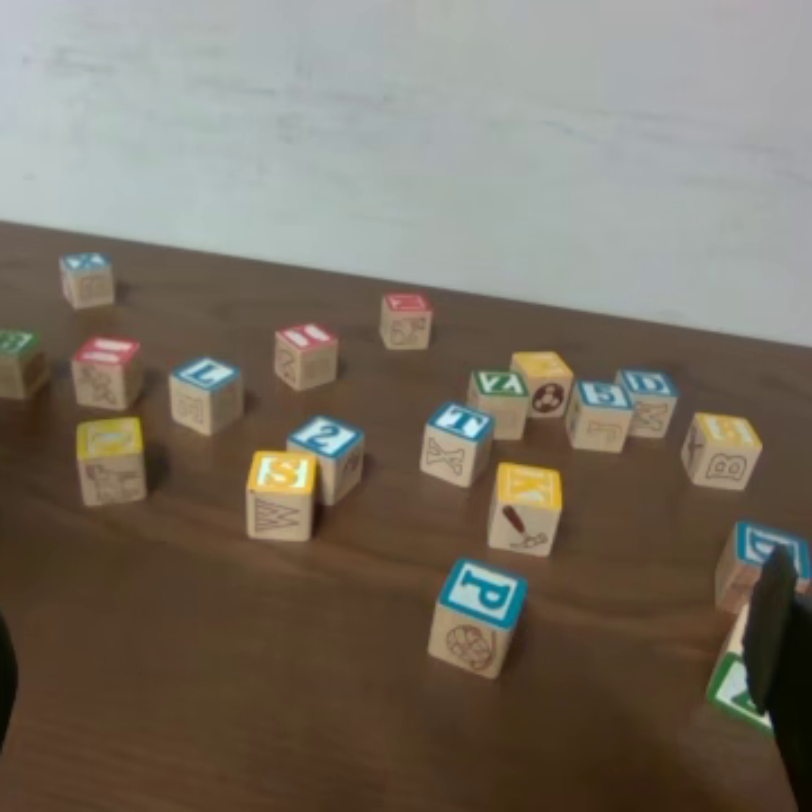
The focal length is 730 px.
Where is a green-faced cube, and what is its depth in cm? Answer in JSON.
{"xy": [10, 359], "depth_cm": 41.5}
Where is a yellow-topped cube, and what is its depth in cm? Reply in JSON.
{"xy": [526, 510], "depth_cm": 34.1}
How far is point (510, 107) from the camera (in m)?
0.54
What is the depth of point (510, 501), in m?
0.34
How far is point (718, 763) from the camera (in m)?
0.27
